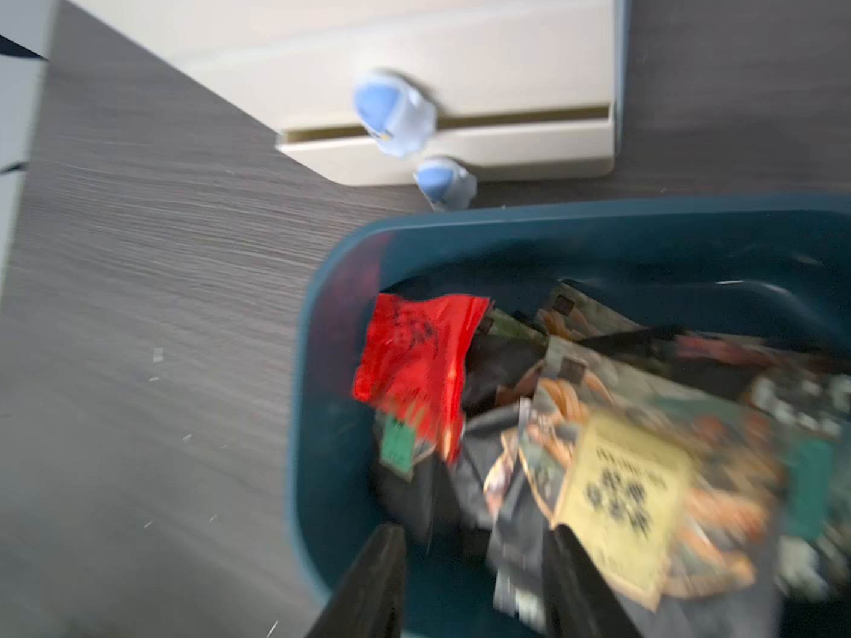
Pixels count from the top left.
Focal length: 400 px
With respect to the gripper, is the red sachet located on the left or on the right?
Left
So how far away from us is the red sachet in this picture? (in m) No need to be exact.
0.18m
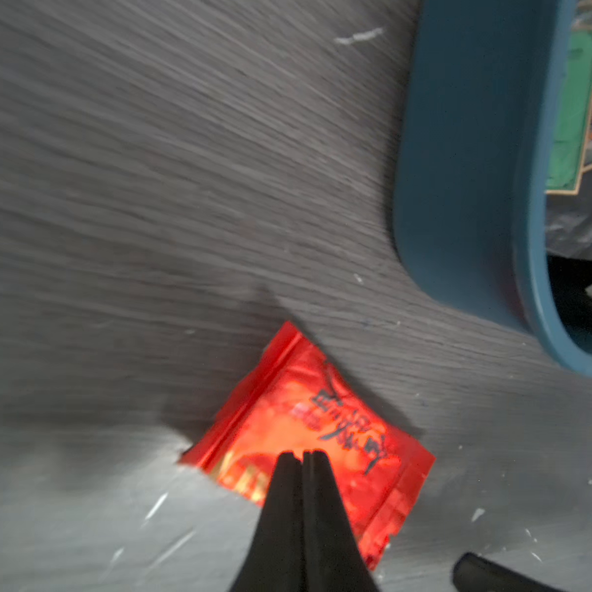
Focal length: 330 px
With respect to the gripper, is the green label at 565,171 located on the left or on the right?
Right
So how far away from us is the green label in this picture? (in m) No need to be exact.
0.11m
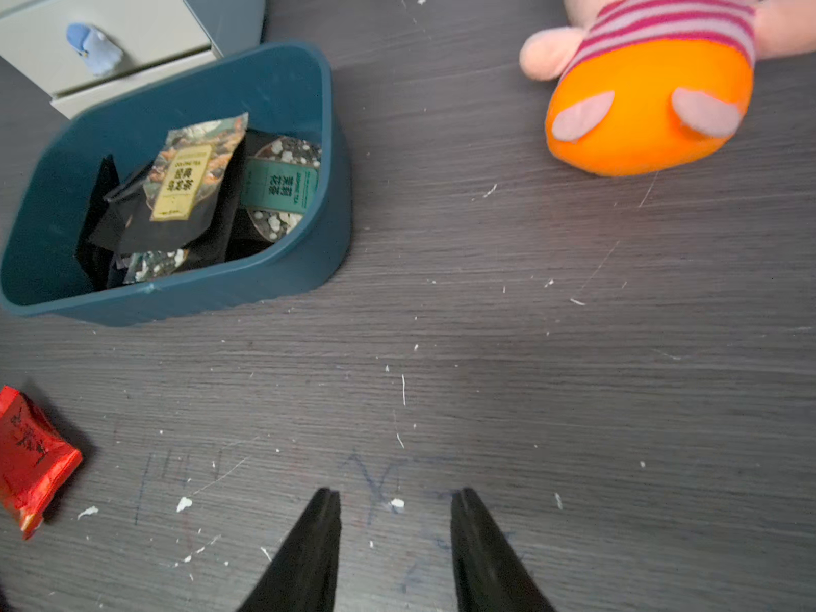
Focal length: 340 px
With respect to the gripper, is the red sachet at 26,460 located on the left or on the right?
Left
So how far away from us is the red sachet at 26,460 in this picture? (in m) No need to be exact.
0.23m
